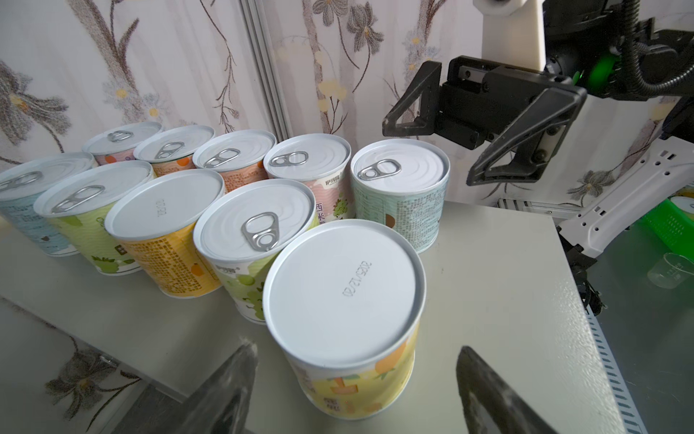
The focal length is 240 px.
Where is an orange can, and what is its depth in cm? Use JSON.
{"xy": [153, 219], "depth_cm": 15.8}
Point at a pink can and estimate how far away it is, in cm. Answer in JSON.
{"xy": [309, 158], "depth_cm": 20.6}
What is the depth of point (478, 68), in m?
0.211
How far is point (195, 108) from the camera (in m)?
0.557
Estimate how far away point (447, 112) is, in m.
0.245
